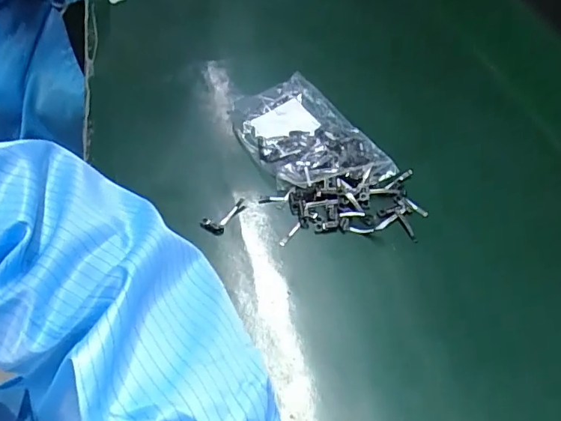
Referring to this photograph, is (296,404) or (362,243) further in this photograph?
(362,243)

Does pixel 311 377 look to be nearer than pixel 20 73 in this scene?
Yes

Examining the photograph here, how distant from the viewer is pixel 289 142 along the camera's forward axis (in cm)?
41.2

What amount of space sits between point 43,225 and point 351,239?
0.200 m

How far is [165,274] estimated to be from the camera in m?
0.272

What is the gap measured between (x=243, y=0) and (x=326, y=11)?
0.150 meters

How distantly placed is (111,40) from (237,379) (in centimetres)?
48.1

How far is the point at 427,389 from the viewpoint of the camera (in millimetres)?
287

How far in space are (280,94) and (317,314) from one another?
19.8cm

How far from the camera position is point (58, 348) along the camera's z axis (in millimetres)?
244

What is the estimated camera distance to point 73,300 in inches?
10.03

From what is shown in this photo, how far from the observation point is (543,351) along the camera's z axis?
0.307 meters

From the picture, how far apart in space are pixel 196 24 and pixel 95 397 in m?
0.460

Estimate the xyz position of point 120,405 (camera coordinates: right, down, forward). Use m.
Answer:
(-0.072, 0.088, 0.228)

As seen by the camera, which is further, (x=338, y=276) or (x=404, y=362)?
(x=338, y=276)

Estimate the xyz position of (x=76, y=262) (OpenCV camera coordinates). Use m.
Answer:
(-0.106, 0.027, 0.265)

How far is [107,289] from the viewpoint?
244 millimetres

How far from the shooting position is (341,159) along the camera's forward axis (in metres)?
0.387

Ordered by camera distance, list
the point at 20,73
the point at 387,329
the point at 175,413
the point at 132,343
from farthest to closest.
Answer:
the point at 20,73
the point at 387,329
the point at 132,343
the point at 175,413

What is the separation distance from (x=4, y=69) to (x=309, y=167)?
0.606m

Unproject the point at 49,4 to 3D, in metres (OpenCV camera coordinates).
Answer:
(-0.375, -0.334, 0.826)

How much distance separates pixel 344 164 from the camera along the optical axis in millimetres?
385

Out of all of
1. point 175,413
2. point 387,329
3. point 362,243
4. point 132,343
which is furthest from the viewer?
point 362,243
